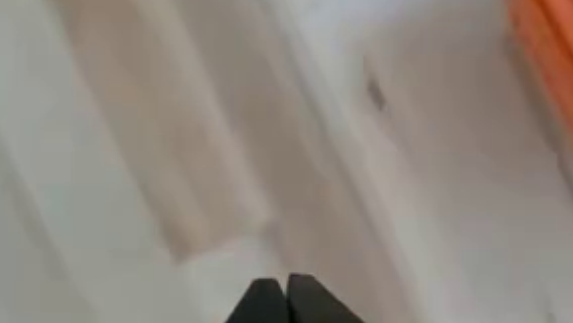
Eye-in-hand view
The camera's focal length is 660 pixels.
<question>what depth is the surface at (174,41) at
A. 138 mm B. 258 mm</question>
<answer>B</answer>
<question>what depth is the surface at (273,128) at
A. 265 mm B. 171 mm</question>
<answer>A</answer>
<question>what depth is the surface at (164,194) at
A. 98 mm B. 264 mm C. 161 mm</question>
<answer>B</answer>
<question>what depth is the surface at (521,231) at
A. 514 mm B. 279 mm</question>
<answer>B</answer>
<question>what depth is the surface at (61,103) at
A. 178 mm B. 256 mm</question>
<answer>B</answer>
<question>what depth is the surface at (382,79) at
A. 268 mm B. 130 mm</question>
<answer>A</answer>
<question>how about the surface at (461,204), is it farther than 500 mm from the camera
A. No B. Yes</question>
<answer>A</answer>
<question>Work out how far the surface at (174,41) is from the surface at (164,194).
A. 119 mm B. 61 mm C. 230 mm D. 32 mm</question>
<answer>B</answer>
